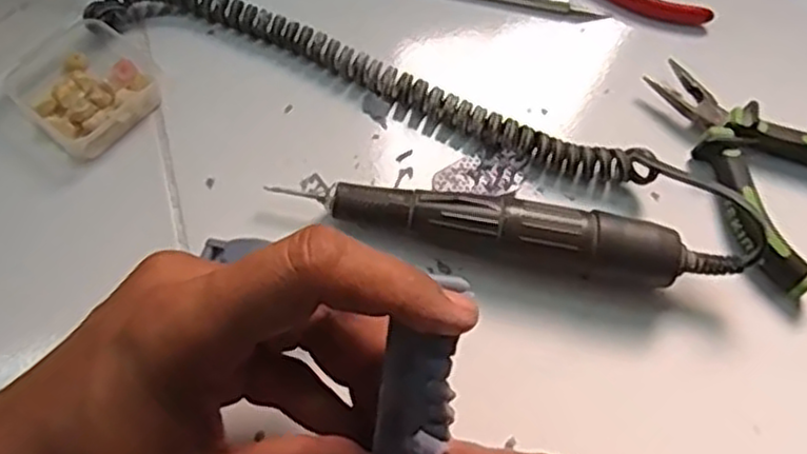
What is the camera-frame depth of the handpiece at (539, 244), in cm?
31.9
